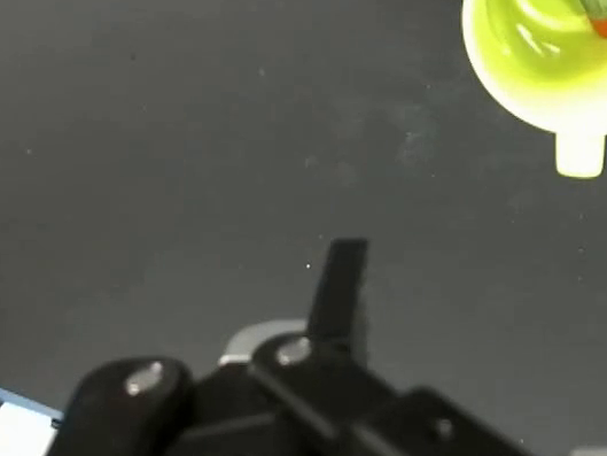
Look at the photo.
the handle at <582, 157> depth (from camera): 32 centimetres
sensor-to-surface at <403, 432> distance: 9 centimetres
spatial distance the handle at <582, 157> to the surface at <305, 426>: 24 centimetres
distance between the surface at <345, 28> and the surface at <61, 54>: 15 centimetres
